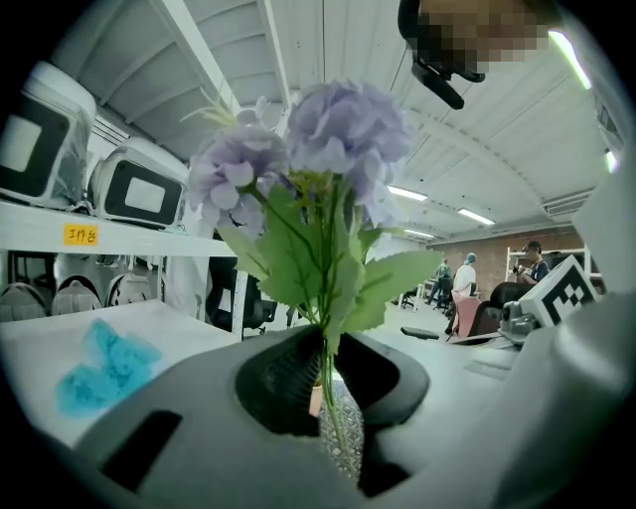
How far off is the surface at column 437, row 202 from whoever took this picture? Looks like 302.9 cm.
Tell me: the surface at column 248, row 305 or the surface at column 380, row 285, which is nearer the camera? The surface at column 380, row 285 is nearer.
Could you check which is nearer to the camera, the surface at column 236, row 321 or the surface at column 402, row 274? That's the surface at column 402, row 274.
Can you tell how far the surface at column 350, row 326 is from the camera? Close to 9.9 cm.
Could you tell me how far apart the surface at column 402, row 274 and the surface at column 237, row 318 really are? 73.9 cm or so.
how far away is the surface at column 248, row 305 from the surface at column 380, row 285 They're about 108.0 cm apart.
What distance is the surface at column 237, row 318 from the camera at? The surface at column 237, row 318 sits about 61.2 cm away.
